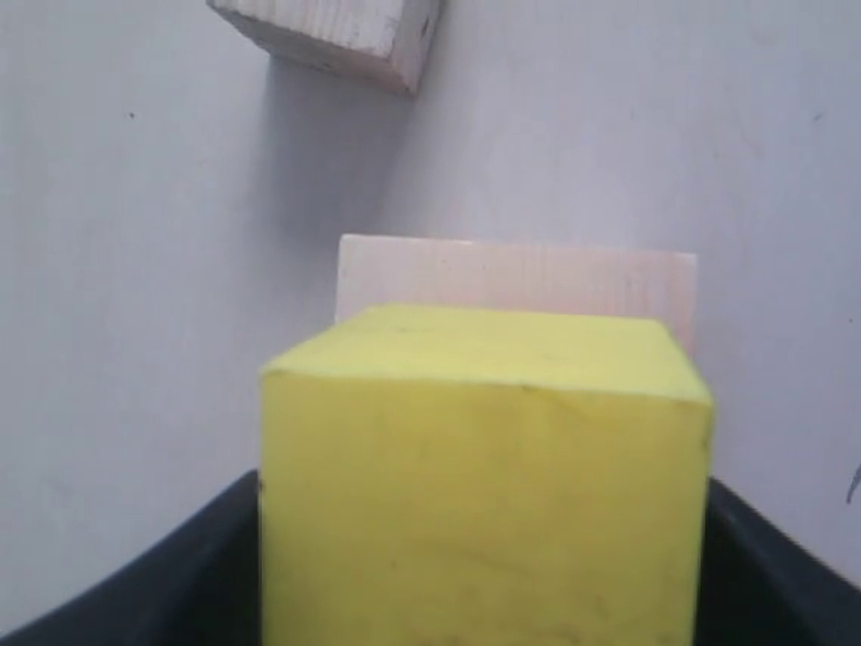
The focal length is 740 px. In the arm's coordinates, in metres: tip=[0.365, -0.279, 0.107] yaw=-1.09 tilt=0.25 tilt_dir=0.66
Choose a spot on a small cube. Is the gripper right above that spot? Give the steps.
Small cube: pixel (374, 41)
Where the gripper would land: (491, 527)
Offset right in the image ≈ -0.032 m
Offset up in the image ≈ 0.096 m
Image right, in the arm's axes = (cos(yaw), sin(yaw)) = (cos(-1.09), sin(-1.09)) = (0.462, -0.887)
Image up, in the arm's axes = (-sin(yaw), cos(yaw)) = (0.887, 0.462)
Move = offset right × image right + offset up × image up = -0.032 × (0.462, -0.887) + 0.096 × (0.887, 0.462) = (0.070, 0.073) m
Goal = tip + move = (0.365, -0.279) + (0.070, 0.073) = (0.435, -0.206) m
Length of the move = √(0.070² + 0.073²) = 0.101 m
Lined up (within 0.02 m)? 0.101 ≥ 0.02, so no
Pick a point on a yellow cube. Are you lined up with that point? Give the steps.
Yellow cube: pixel (486, 475)
Where the gripper would land: (491, 527)
Offset right in the image ≈ 0.001 m
Offset up in the image ≈ 0.019 m
Image right, in the arm's axes = (cos(yaw), sin(yaw)) = (cos(-1.09), sin(-1.09)) = (0.462, -0.887)
Image up, in the arm's axes = (-sin(yaw), cos(yaw)) = (0.887, 0.462)
Move = offset right × image right + offset up × image up = 0.001 × (0.462, -0.887) + 0.019 × (0.887, 0.462) = (0.017, 0.008) m
Goal = tip + move = (0.365, -0.279) + (0.017, 0.008) = (0.382, -0.271) m
Length of the move = √(0.017² + 0.008²) = 0.019 m
Lined up (within 0.02 m)? 0.019 < 0.02, so yes
